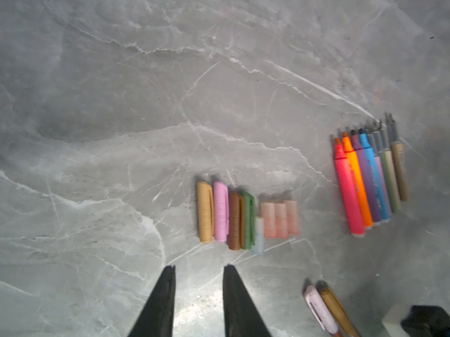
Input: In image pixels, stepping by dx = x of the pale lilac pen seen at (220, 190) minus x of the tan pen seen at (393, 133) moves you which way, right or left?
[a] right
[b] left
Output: b
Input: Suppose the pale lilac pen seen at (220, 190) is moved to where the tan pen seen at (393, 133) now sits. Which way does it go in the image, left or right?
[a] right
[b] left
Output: a
